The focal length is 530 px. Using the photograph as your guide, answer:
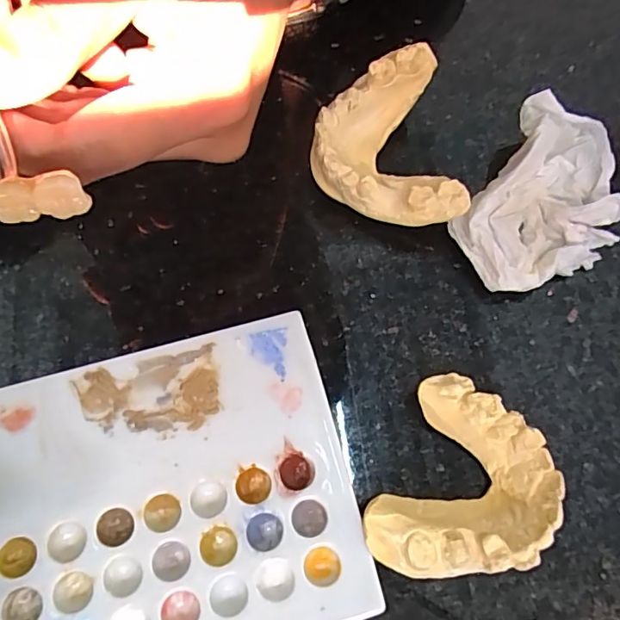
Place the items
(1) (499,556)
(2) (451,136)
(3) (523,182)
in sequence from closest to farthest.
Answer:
(1) (499,556) → (3) (523,182) → (2) (451,136)

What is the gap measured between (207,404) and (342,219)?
0.088 meters

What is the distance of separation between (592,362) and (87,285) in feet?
0.600

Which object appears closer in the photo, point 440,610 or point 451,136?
point 440,610

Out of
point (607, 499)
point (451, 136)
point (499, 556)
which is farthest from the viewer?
point (451, 136)

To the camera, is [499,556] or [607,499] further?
[607,499]

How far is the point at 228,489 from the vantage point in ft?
0.526

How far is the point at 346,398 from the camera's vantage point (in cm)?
18.3

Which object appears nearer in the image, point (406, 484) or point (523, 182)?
point (406, 484)

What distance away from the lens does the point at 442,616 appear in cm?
16.0

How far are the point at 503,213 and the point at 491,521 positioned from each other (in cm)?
10.6

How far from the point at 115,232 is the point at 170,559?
0.381 ft

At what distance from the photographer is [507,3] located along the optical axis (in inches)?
9.95

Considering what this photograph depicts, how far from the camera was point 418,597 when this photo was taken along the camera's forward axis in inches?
6.34

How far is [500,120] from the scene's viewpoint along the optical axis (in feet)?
0.752

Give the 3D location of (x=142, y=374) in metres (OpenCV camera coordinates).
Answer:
(-0.054, 0.021, 0.171)

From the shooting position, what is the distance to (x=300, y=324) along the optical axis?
0.589 feet

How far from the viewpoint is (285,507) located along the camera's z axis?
0.521ft

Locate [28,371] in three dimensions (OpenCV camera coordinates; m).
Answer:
(-0.095, 0.021, 0.181)

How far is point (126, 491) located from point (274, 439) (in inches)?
1.82

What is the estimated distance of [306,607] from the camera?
0.149 metres

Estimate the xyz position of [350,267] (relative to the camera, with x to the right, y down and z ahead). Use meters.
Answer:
(0.015, -0.016, 0.200)

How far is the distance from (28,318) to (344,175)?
0.122 metres
